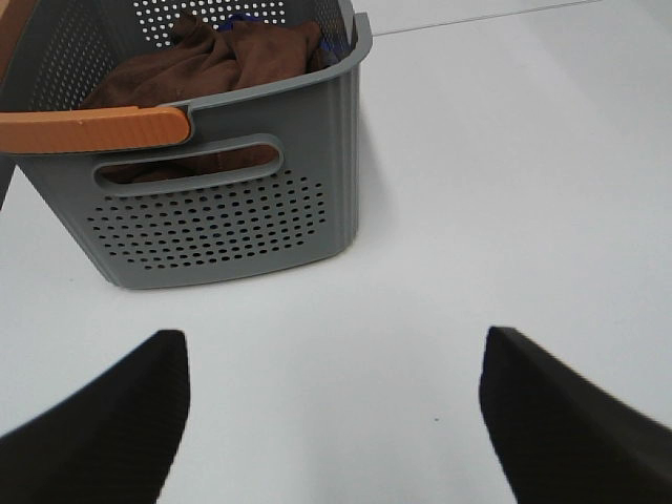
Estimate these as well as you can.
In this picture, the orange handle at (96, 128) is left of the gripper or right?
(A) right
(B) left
B

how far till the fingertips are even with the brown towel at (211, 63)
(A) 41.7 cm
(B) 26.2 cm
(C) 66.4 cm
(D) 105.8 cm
A

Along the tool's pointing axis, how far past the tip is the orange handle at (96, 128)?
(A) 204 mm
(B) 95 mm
A

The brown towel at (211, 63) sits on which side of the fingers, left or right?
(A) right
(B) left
B

